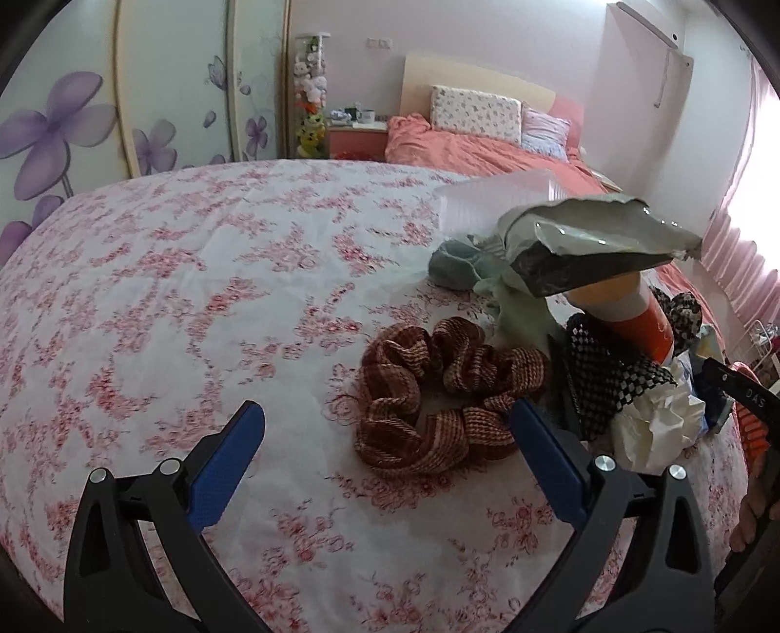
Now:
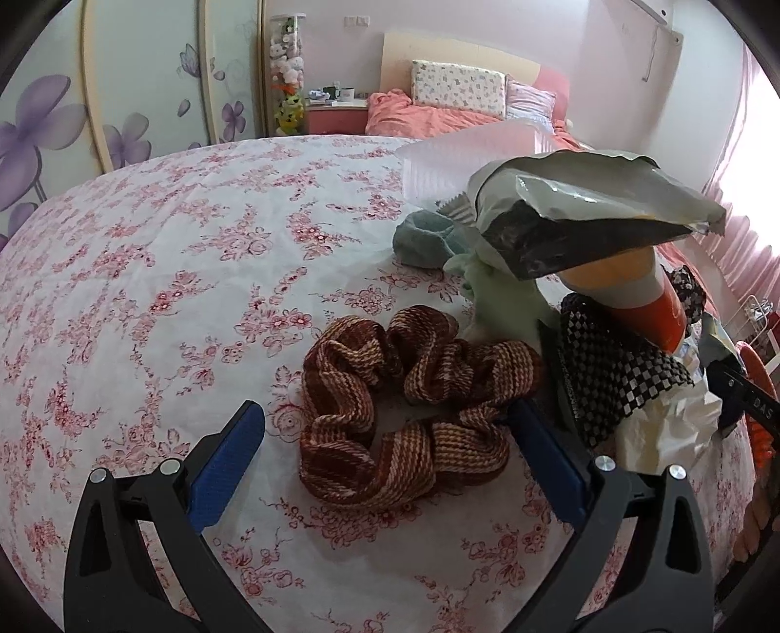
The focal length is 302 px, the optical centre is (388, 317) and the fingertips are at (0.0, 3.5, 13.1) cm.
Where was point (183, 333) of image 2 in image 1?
[242, 332]
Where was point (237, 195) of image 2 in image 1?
[281, 212]
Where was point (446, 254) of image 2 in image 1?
[473, 278]
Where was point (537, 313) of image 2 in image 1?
[548, 329]
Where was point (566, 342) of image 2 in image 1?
[570, 353]
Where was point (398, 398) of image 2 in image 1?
[435, 391]
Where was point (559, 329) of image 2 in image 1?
[564, 343]
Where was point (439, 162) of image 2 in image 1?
[470, 202]
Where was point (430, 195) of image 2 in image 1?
[462, 228]
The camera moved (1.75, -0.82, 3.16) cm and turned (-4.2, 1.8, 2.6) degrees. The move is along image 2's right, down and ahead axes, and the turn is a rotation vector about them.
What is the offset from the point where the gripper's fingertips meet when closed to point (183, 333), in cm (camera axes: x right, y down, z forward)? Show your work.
In image 1: (242, 332)
Lens distortion: too large to triangulate
Estimated depth ≈ 14.0 cm
Right of the camera ≈ -11.5 cm
Down from the camera ≈ 0.9 cm
From the fingertips = (right, down, depth) - fingertips = (-11.5, 0.9, 14.0) - (0.0, 3.5, 13.1) = (-11.5, -2.6, 0.9) cm
Between the fingers? no
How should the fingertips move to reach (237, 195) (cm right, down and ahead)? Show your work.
In image 1: (281, 212)
Lens distortion: too large to triangulate
Estimated depth ≈ 23.5 cm
Right of the camera ≈ -13.9 cm
Down from the camera ≈ -11.2 cm
From the fingertips = (right, down, depth) - fingertips = (-13.9, -11.2, 23.5) - (0.0, 3.5, 13.1) = (-13.9, -14.7, 10.4) cm
Between the fingers? no
